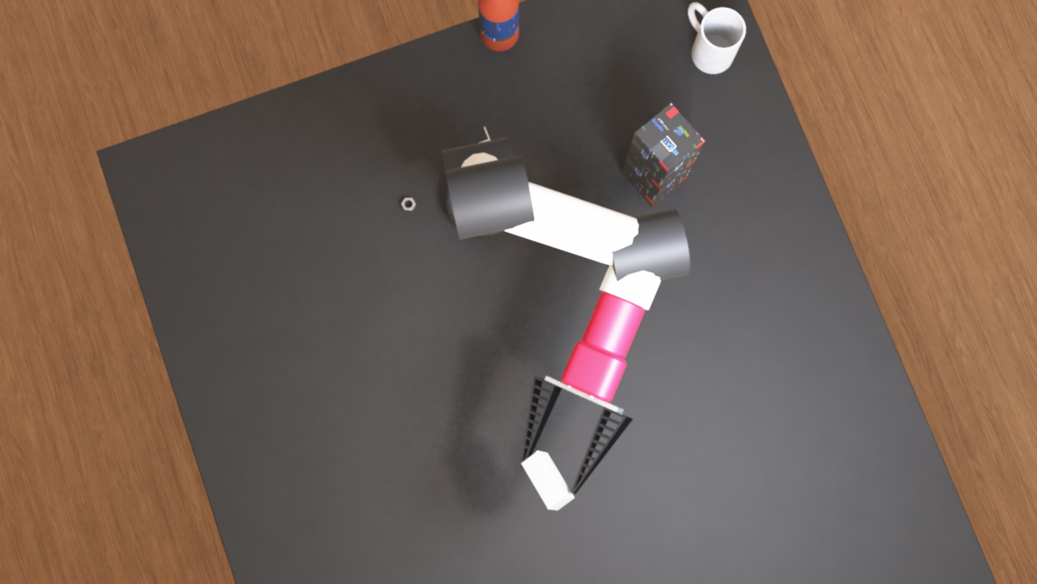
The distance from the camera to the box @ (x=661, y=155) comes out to 1.65 meters.
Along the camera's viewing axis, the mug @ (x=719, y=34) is 1.90 meters out.
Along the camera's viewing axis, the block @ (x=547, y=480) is 1.53 meters out.
